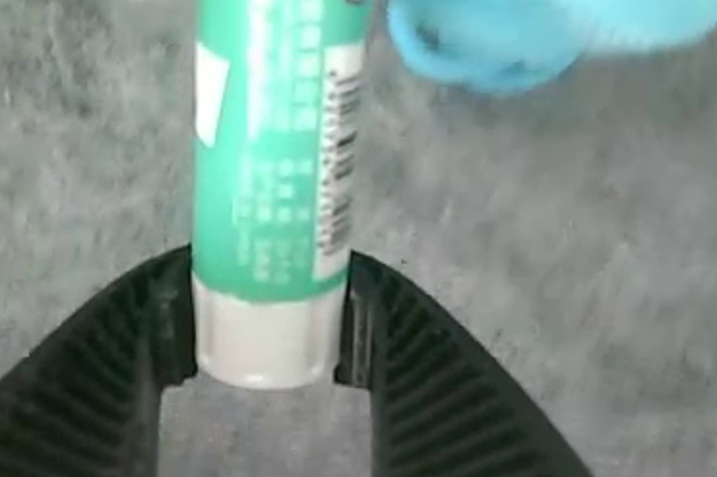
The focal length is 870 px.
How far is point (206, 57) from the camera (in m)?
0.101
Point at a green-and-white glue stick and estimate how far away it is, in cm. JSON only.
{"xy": [272, 142], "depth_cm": 10.0}
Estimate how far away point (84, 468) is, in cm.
8.7
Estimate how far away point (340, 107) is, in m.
0.102
